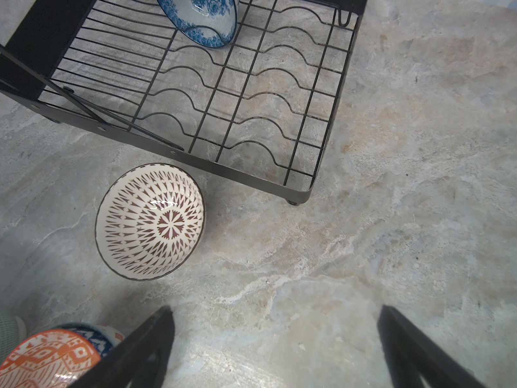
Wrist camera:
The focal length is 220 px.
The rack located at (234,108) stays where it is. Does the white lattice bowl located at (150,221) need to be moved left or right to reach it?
right
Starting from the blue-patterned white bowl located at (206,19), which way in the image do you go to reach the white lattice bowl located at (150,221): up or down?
down
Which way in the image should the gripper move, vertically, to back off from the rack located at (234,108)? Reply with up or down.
down
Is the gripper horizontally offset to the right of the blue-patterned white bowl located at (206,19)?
yes
